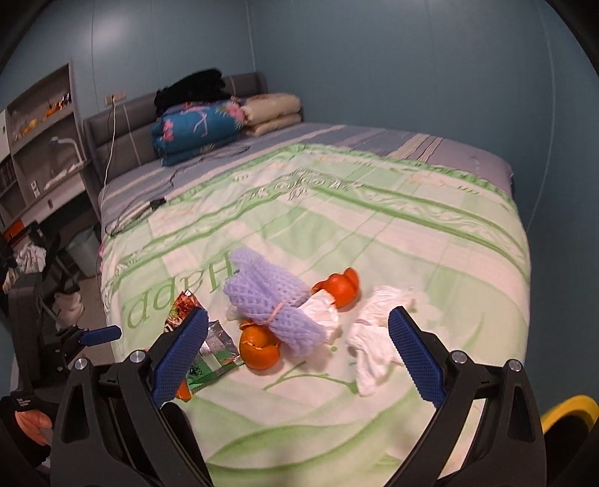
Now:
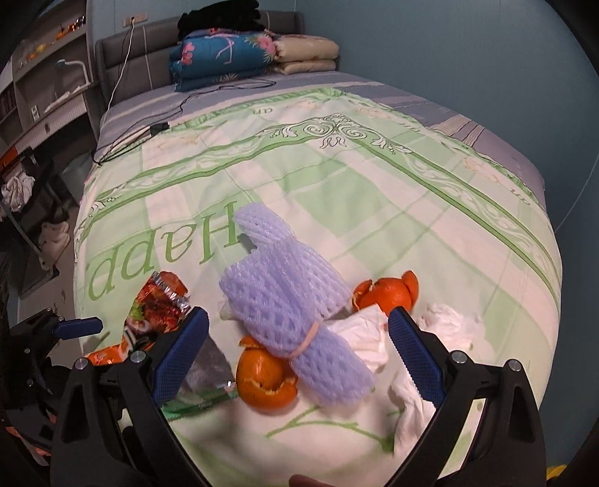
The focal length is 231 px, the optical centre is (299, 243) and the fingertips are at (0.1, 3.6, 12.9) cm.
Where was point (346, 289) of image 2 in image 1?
[303, 285]
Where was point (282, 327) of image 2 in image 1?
[260, 305]
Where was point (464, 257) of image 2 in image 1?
[406, 252]
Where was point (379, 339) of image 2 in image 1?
[329, 311]
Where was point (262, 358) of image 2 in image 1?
[253, 330]
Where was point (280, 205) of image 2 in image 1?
[261, 247]
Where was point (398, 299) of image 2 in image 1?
[342, 286]
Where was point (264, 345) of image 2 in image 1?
[252, 319]
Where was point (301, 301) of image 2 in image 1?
[270, 289]
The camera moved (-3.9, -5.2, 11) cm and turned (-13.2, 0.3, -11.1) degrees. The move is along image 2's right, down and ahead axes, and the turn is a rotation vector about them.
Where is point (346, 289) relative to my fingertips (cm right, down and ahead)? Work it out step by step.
In image 1: (303, 285)
Lens distortion: small
With the camera's turn undone = (303, 285) rotated by (13.2, -0.3, 11.1) degrees = (299, 232)
Disparity in y = 232 − 289 = -57 px
Pixels from centre = 232 − 243 = -11 px
Depth = (focal length × move down − pixels from centre × move ahead) ÷ disparity = (231 × (-5.2) − (-11) × 11) ÷ (-57) = (-1201.2 − (-121)) ÷ (-57) = -1080.2 ÷ (-57) = 19.0 cm
Right of the camera = (x − centre x) × depth ÷ focal length = (346 − 299) × 19.0 ÷ 231 = 3.9 cm
Down from the camera = (y − centre y) × depth ÷ focal length = (289 − 243) × 19.0 ÷ 231 = 3.8 cm
Offset = (right, down, depth) − fingertips = (3.9, 3.8, 19.0) − (0.1, 3.6, 12.9) = (3.8, 0.2, 6.1) cm
Between the fingers? no
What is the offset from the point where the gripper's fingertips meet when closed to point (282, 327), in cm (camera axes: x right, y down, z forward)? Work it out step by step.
In image 1: (260, 305)
Lens distortion: small
With the camera's turn undone = (260, 305) rotated by (13.2, -0.3, 11.1) degrees = (254, 242)
Disparity in y = 242 − 327 = -85 px
Pixels from centre = 242 − 243 = -1 px
Depth = (focal length × move down − pixels from centre × move ahead) ÷ disparity = (231 × (-5.2) − (-1) × 11) ÷ (-85) = (-1201.2 − (-11)) ÷ (-85) = -1190.2 ÷ (-85) = 14.0 cm
Right of the camera ≈ -1.0 cm
Down from the camera ≈ 5.4 cm
Offset = (right, down, depth) − fingertips = (-1.0, 5.4, 14.0) − (0.1, 3.6, 12.9) = (-1.1, 1.8, 1.1) cm
Between the fingers? no
